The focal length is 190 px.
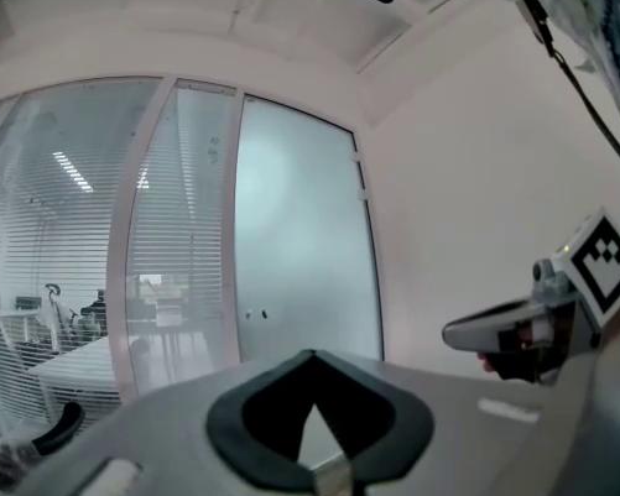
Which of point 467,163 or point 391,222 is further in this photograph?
point 391,222

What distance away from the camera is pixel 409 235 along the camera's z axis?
1.192 m

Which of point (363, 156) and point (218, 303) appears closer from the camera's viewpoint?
point (218, 303)

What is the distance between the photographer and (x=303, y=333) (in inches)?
32.19

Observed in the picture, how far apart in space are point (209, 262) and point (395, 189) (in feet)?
4.219

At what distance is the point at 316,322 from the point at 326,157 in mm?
984

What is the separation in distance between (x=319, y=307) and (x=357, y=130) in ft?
4.462

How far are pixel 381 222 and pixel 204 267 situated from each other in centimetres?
108.3

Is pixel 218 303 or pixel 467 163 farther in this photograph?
pixel 467 163

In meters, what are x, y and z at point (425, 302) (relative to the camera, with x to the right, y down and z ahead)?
(0.735, 0.338, 1.056)

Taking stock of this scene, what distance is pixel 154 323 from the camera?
512mm

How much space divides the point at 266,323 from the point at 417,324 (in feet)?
3.204

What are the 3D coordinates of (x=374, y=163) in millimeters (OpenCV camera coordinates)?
(492, -647, 1337)

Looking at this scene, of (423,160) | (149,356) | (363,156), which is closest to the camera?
(149,356)

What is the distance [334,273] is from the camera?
0.975m

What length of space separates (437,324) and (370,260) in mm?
584

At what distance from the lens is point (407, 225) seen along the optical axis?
1.200 m

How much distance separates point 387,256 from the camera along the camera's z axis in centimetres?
117.8

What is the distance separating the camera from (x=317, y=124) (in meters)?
1.182

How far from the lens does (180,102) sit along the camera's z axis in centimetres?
71.4

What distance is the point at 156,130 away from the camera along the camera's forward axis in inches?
24.95

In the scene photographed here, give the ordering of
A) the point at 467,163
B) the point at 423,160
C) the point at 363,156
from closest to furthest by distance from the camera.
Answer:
1. the point at 467,163
2. the point at 423,160
3. the point at 363,156

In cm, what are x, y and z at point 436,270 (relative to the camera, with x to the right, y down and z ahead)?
(76.9, 12.7, 101.3)
